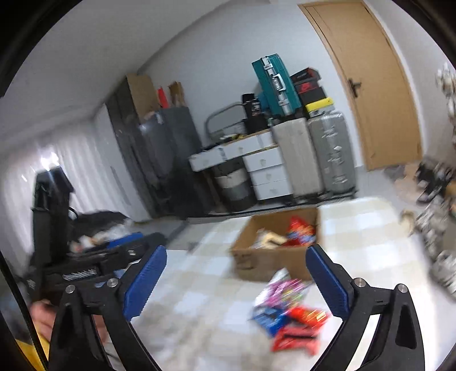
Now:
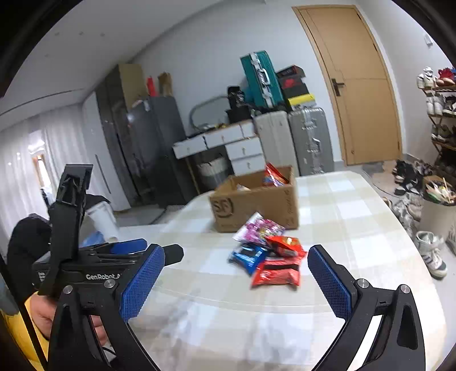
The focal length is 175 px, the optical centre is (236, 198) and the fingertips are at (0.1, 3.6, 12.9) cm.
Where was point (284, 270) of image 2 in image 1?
[304, 339]
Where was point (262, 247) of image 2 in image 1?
[283, 312]
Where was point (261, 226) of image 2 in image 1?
[285, 288]
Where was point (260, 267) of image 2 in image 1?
[281, 334]
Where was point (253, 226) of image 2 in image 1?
[276, 288]
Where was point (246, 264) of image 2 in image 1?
[267, 328]
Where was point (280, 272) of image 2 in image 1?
[300, 342]
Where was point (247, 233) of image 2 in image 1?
[269, 296]
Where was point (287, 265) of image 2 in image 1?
[307, 336]
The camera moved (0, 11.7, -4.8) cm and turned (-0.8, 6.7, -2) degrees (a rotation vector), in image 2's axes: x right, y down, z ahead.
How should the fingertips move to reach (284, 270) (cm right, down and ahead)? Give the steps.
In image 1: (304, 339)
Lens distortion: too large to triangulate
Depth by eye ≈ 25.9 cm
Right of the camera ≈ 7.9 cm
Down from the camera ≈ 11.7 cm
From the fingertips = (right, down, depth) - fingertips = (7.9, 11.7, 25.9) - (0.1, 3.6, 12.9) = (7.8, 8.1, 13.0) cm
Would the fingertips close on that exact spot? no
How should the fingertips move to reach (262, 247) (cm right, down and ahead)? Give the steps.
In image 1: (283, 312)
Lens distortion: too large to triangulate
Depth by eye ≈ 33.4 cm
Right of the camera ≈ 5.2 cm
Down from the camera ≈ 9.6 cm
From the fingertips = (right, down, depth) - fingertips = (5.2, 9.6, 33.4) - (0.1, 3.6, 12.9) = (5.1, 6.0, 20.5) cm
Would the fingertips close on that exact spot? no
